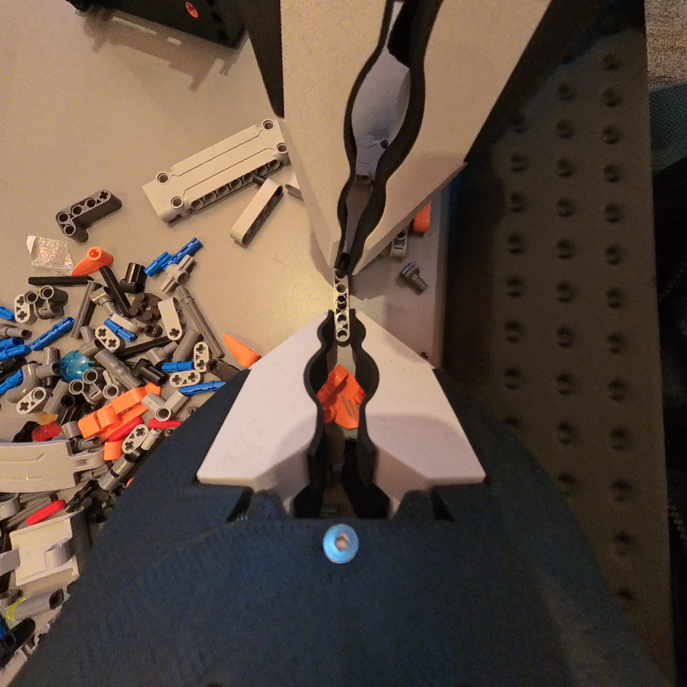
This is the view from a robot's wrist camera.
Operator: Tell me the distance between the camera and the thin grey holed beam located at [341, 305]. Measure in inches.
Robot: The thin grey holed beam located at [341, 305] sits about 5.9in away.
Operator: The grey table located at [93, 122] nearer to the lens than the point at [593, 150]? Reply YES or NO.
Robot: NO
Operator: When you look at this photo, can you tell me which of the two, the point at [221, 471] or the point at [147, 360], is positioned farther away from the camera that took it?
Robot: Farther: the point at [147, 360]
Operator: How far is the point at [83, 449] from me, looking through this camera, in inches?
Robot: Roughly 5.4in from the viewpoint.
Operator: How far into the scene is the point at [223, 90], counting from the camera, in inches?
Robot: The depth is 6.8in.
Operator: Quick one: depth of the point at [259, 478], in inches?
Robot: Roughly 2.5in from the viewpoint.
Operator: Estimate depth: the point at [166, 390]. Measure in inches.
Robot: The camera is 5.9in from the point at [166, 390].
